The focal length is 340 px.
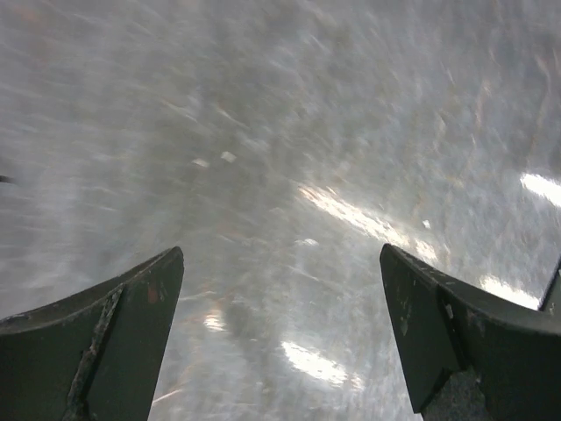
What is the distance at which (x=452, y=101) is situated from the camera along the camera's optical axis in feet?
1.150

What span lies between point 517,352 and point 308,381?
286mm

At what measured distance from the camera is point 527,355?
60 mm

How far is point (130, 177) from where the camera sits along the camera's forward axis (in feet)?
0.991

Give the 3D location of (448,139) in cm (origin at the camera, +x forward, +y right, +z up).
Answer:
(34.8, 16.5, 7.4)

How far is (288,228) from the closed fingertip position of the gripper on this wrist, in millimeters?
171

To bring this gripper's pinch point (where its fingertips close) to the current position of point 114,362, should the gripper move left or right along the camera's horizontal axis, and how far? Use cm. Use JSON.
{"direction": "left", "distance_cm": 4.3}

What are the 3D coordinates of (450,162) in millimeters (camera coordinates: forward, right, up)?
(347, 168, 50)

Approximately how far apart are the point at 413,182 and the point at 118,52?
11.85 inches

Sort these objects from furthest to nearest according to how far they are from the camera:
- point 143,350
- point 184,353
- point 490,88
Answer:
point 490,88 → point 184,353 → point 143,350

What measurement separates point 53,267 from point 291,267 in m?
0.205

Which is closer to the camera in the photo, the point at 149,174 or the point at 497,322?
the point at 497,322

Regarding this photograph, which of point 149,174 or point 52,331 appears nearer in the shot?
point 52,331

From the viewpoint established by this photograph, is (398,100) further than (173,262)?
Yes

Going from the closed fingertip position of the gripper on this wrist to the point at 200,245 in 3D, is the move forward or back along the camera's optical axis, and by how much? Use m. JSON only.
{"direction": "forward", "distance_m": 0.159}

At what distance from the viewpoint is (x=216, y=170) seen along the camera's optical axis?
0.313 m

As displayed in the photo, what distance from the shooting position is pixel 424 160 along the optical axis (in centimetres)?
34.3

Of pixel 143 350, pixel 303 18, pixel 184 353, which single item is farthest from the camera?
pixel 303 18

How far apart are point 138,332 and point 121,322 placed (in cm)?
1.2

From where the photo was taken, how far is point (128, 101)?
305 mm

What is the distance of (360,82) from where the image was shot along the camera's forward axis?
1.106 feet

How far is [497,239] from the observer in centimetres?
35.0

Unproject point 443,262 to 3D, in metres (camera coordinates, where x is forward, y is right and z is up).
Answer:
(0.341, 0.157, -0.051)

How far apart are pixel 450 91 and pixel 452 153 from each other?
0.209 feet

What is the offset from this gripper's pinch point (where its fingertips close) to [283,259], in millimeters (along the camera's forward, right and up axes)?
(169, 0, -25)

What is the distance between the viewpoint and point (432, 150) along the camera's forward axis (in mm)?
345

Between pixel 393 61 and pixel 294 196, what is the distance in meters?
0.170
